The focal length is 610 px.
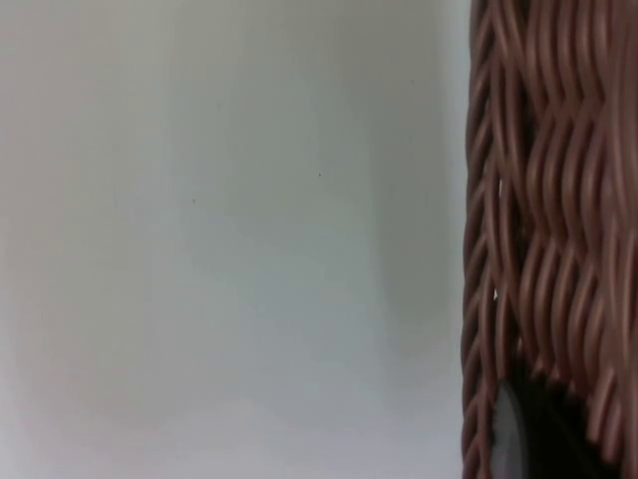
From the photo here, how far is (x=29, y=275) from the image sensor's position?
228mm

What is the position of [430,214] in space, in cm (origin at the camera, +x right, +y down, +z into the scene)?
(5.5, -1.9, 31.4)

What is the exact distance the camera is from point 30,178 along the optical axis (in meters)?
0.226

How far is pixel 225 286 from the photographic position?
264 millimetres

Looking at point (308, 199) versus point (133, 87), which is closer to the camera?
point (133, 87)

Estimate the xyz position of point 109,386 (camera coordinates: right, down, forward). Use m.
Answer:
(-0.085, 0.054, 0.244)

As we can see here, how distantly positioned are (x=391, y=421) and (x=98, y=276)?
161 millimetres

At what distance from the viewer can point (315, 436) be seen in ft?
0.954

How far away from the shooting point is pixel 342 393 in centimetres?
29.6

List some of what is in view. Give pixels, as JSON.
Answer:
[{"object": "woven wall", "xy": [549, 200]}]

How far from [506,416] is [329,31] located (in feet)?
0.681

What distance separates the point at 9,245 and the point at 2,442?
7.3cm

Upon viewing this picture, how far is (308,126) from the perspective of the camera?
277mm

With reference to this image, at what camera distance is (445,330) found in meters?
0.324

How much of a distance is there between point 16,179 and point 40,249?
27 mm

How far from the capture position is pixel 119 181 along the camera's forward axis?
9.48 inches

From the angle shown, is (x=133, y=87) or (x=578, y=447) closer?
(x=578, y=447)

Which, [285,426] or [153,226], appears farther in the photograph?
[285,426]
